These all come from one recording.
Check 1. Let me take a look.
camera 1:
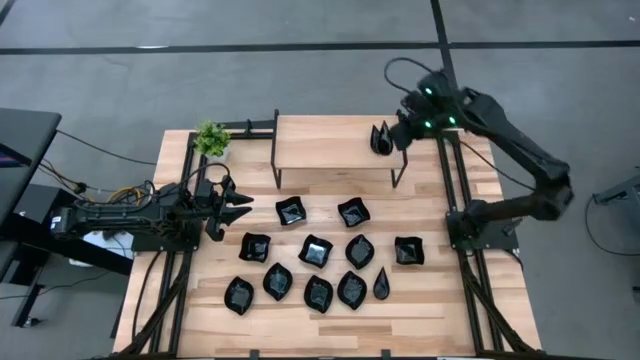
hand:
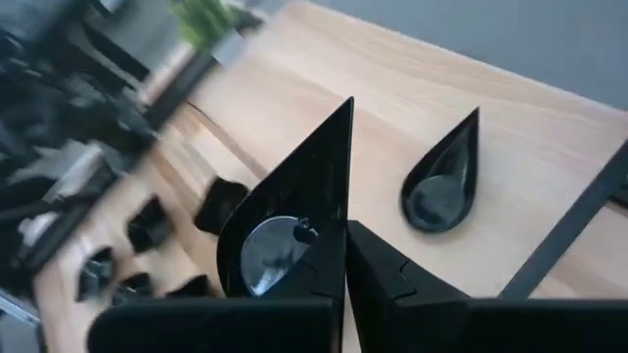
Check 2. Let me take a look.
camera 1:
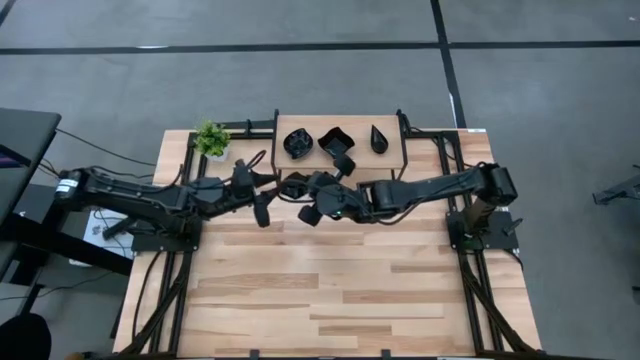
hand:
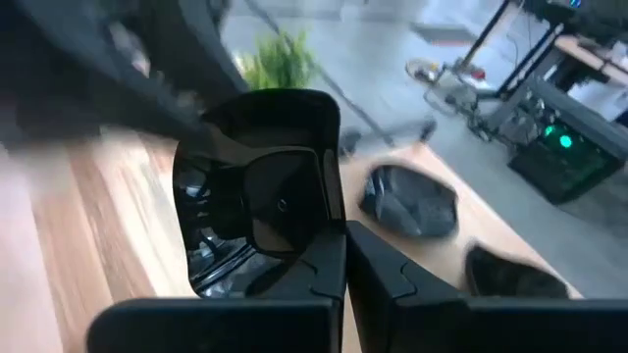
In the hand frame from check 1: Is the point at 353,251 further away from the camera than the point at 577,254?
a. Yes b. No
b.
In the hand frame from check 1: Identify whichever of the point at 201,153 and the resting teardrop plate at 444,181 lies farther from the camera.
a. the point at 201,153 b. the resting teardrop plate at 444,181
a.
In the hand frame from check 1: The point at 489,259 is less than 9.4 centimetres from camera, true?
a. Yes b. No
b.
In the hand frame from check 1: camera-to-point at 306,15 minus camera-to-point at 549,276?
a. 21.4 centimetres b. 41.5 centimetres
a.
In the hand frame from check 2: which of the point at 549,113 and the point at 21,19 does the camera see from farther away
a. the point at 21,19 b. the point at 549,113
b.
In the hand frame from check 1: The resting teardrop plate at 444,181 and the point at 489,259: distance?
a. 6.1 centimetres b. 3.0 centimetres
a.
